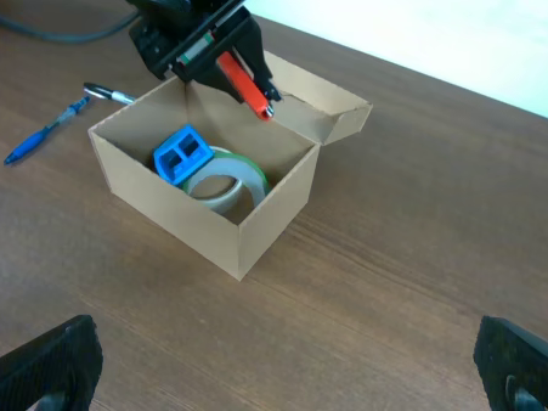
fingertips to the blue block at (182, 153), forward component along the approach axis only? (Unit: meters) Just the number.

0.305

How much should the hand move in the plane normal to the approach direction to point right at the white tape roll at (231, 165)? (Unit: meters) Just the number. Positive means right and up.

(-0.067, -0.080)

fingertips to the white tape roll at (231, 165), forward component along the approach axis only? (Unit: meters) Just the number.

0.323

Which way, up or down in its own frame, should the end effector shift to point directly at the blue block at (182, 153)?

down

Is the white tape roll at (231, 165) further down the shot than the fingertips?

no

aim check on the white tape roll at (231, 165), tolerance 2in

no

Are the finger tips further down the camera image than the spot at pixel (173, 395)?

no

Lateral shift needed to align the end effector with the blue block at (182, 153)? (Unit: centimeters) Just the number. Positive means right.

-11.2

